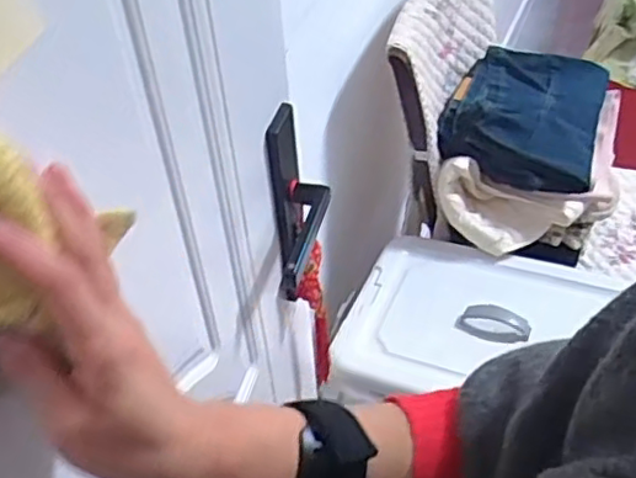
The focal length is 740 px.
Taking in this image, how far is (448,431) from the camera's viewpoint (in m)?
0.380

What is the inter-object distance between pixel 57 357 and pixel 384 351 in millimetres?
855

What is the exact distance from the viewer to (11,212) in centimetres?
28.8

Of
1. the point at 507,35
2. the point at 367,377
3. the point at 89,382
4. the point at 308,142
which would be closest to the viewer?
the point at 89,382

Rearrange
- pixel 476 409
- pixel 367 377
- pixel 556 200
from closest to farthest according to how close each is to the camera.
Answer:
pixel 476 409 < pixel 367 377 < pixel 556 200

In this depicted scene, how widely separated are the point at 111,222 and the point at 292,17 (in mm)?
1262

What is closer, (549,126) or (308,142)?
(549,126)

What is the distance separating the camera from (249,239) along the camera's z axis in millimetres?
654

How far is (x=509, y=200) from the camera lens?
1253mm

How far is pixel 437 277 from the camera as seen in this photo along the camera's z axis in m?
1.218

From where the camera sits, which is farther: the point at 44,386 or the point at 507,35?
the point at 507,35

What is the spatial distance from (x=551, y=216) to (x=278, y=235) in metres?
0.676

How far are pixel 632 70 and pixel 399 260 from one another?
952mm

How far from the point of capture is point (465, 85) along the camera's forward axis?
137.5 centimetres

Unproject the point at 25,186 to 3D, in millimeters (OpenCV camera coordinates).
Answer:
(-115, -21, 292)

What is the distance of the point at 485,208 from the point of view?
127.7cm

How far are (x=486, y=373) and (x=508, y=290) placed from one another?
815 millimetres

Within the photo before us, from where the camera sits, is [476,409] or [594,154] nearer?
[476,409]

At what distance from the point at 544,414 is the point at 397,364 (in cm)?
78.0

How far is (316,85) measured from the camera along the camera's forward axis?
173.6 cm

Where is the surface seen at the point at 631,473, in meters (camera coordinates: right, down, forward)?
(0.107, 0.080, 0.253)

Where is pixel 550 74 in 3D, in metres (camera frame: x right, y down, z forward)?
(0.409, -0.289, 1.303)

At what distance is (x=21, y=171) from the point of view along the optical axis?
0.291 metres
